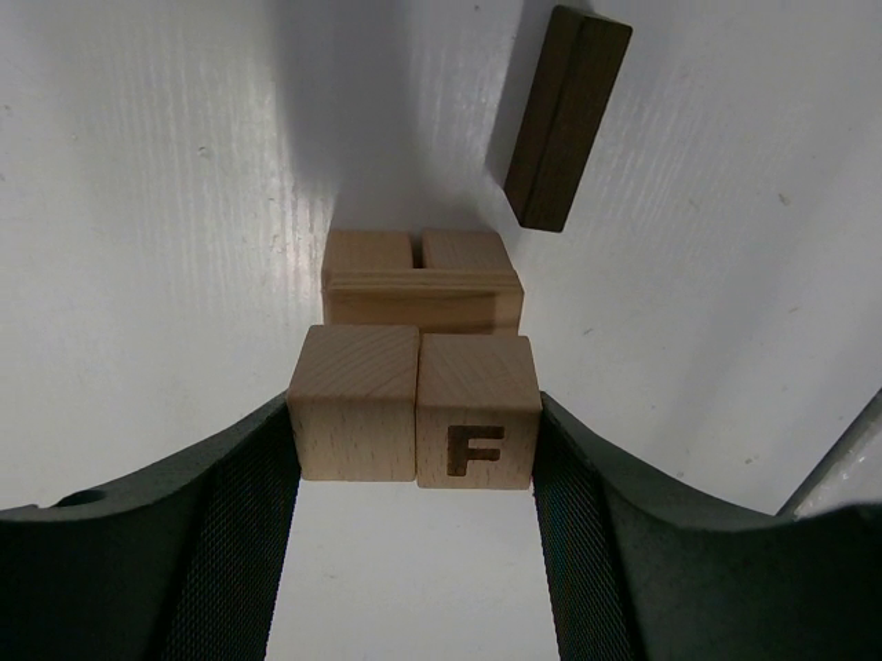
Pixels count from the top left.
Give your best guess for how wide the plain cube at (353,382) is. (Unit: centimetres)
3.0 centimetres
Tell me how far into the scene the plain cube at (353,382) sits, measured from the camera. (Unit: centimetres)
12.8 centimetres
